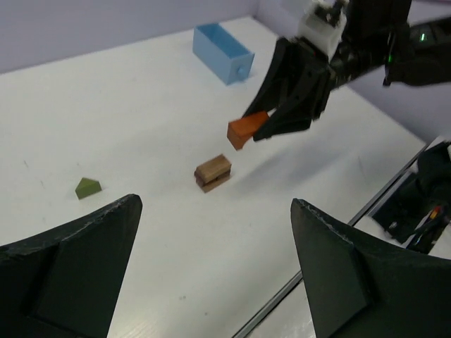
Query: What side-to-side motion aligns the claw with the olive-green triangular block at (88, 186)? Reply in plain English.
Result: 22.0 centimeters to the left, more or less.
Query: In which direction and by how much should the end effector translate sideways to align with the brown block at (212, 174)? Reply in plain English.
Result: My estimate is 1.8 centimeters to the left.
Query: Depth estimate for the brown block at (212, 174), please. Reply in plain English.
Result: 48.0 centimeters, roughly.
